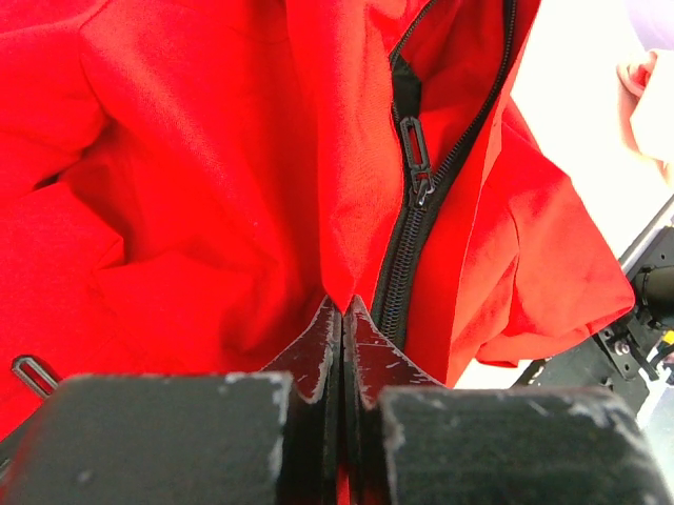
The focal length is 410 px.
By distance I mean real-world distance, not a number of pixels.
the spot at (655, 436) distance from the spot at (521, 407) - 510 millimetres.
the spot at (388, 377) depth (from camera) - 81 millimetres.
depth reading for the spot at (655, 436) - 408 millimetres.
depth of the spot at (76, 169) - 192 millimetres.
the spot at (527, 322) compared to the spot at (44, 169), nearer - The spot at (44, 169).
closer to camera (the spot at (521, 407) vs the spot at (605, 382)) - The spot at (521, 407).
the spot at (44, 169) / the spot at (527, 322) distance - 282 millimetres.
